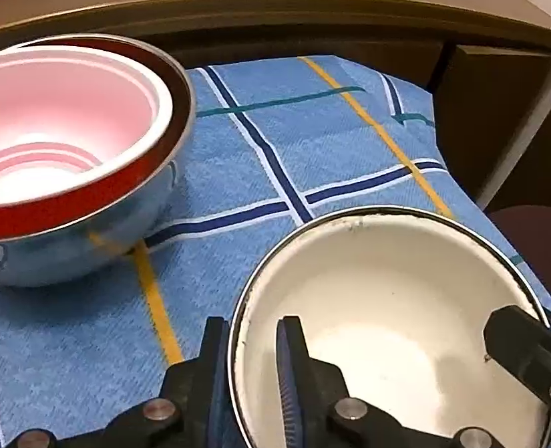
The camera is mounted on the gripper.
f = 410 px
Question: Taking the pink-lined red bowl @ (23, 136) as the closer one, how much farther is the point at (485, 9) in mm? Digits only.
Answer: 233

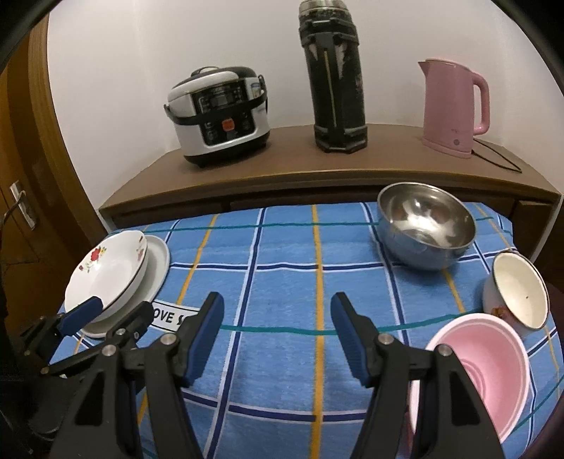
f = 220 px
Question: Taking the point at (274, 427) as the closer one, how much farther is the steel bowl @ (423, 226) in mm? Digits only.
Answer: 104

